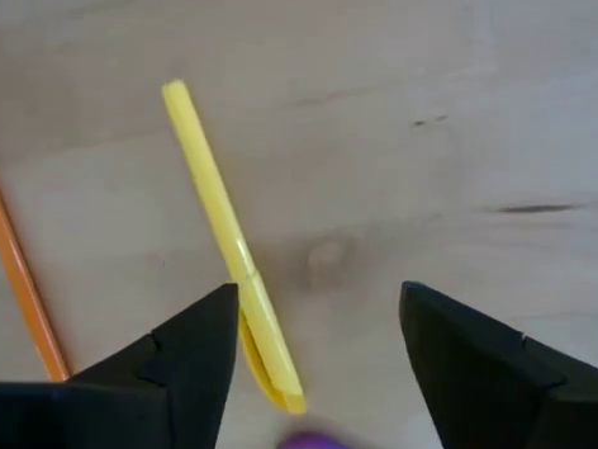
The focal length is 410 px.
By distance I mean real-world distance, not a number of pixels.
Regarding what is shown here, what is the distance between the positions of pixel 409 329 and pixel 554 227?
0.092m

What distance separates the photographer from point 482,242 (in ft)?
0.521

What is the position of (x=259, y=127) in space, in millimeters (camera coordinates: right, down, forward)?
(-15, -36, 151)

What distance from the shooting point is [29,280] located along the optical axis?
16.4cm

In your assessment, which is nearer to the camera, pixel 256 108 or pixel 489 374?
pixel 489 374

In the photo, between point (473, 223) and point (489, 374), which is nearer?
point (489, 374)

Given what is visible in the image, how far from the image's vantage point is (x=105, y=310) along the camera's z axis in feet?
0.552

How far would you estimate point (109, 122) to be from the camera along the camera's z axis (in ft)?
0.495

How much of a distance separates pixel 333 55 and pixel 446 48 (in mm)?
38

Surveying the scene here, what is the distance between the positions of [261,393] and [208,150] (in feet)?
0.344

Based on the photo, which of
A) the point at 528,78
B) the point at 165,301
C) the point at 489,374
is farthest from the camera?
the point at 165,301

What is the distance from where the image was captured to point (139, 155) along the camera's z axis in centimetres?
15.3

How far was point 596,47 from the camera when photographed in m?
0.144

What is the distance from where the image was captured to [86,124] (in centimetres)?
15.1

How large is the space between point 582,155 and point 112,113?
171 millimetres

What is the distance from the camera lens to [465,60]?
0.145 meters

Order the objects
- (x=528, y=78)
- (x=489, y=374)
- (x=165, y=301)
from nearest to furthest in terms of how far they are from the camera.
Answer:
(x=489, y=374), (x=528, y=78), (x=165, y=301)

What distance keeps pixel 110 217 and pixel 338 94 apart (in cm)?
10.0

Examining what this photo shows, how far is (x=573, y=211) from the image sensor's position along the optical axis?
0.156 m

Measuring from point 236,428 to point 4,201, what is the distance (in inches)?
5.43

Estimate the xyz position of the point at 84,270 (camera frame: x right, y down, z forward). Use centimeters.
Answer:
(-9.0, 1.9, 16.5)

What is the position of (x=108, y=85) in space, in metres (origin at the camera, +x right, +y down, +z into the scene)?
(-0.071, -0.052, 0.148)

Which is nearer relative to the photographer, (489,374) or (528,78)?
(489,374)
